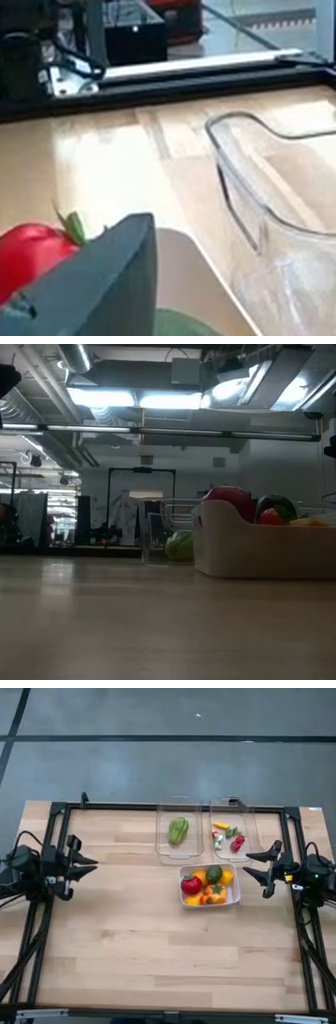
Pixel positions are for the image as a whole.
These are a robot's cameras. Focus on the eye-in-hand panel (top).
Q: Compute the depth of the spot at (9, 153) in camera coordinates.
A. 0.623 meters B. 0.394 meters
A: A. 0.623 meters
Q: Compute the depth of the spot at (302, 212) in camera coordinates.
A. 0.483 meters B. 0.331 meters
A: A. 0.483 meters
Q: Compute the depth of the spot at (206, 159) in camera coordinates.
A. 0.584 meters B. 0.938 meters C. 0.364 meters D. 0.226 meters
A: A. 0.584 meters
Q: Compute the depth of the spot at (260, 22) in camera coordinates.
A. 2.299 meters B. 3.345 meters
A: B. 3.345 meters
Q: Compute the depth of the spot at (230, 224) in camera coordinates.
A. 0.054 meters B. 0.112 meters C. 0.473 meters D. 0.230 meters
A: C. 0.473 meters
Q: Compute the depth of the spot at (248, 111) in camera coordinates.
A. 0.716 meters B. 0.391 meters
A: A. 0.716 meters
